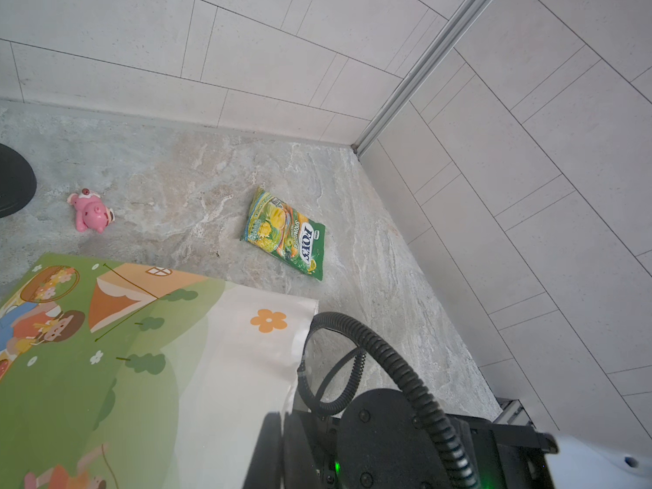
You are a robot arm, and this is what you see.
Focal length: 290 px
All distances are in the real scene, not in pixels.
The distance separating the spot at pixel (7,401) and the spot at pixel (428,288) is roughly 752 millimetres.
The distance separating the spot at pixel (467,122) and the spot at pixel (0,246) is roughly 882 millimetres.
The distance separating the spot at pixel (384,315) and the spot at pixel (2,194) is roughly 631 millimetres.
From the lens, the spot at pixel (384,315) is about 613 millimetres away.
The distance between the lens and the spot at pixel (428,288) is 755 millimetres.
